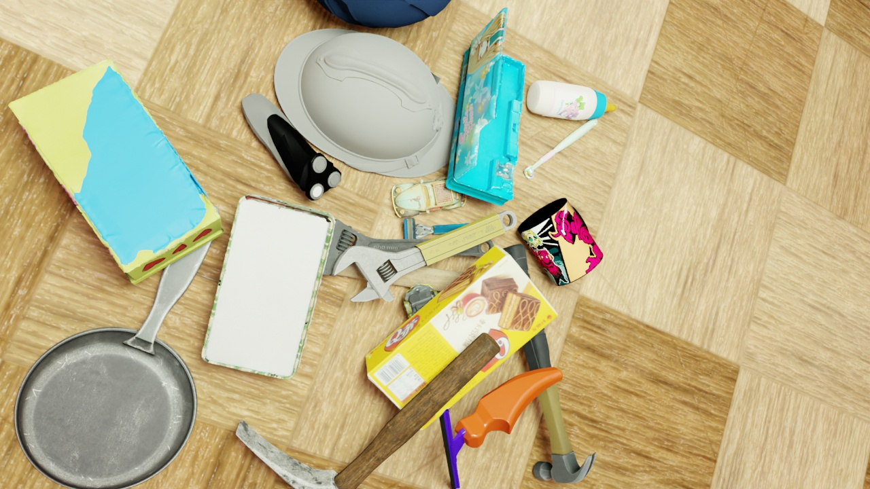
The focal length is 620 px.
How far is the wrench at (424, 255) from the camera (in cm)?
82.2
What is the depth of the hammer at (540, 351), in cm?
86.2
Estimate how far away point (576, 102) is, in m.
0.914
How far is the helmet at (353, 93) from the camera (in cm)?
80.1
